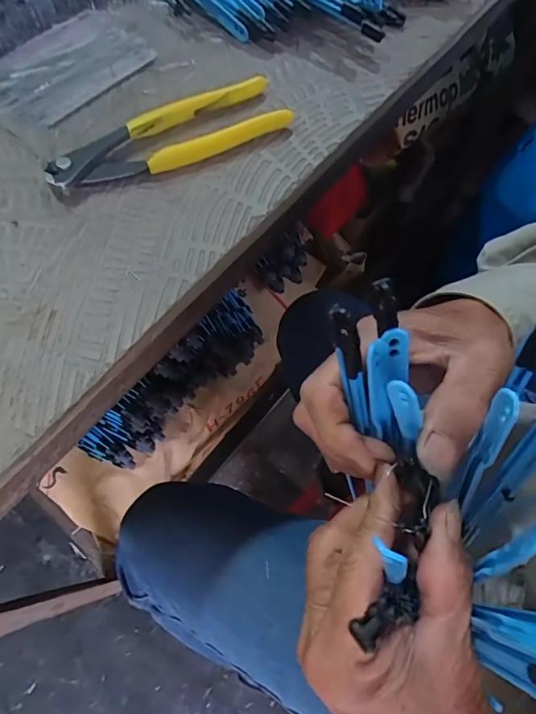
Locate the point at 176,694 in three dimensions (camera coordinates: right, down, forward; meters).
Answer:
(-0.166, 0.615, 0.820)

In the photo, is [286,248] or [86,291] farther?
[286,248]

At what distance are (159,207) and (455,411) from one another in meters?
0.217

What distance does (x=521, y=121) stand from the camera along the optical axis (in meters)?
1.037

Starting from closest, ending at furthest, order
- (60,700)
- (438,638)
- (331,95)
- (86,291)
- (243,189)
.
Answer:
(438,638) < (86,291) < (243,189) < (331,95) < (60,700)

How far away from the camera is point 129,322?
259 millimetres

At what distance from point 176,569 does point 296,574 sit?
4.27 inches

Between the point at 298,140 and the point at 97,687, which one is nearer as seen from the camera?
the point at 298,140

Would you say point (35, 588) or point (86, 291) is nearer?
point (86, 291)

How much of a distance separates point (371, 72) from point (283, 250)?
0.465 metres

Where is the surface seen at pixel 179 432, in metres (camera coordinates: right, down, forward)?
(-0.160, 0.136, 0.816)

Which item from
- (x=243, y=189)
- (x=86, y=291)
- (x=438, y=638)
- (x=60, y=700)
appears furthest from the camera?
(x=60, y=700)

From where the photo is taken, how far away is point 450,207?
1326mm

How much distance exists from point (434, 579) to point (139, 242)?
0.238 m

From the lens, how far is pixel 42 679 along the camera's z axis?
81.0 centimetres

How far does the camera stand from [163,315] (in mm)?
261

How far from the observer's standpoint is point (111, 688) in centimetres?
79.7

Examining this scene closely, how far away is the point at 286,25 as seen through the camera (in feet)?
1.143

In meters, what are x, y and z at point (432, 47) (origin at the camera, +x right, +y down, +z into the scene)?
(0.128, -0.242, 0.351)

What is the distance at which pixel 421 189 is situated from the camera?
1244 millimetres

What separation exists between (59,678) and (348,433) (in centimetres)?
92.0

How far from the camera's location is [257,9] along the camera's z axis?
1.117 feet

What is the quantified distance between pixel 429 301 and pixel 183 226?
15.7 centimetres
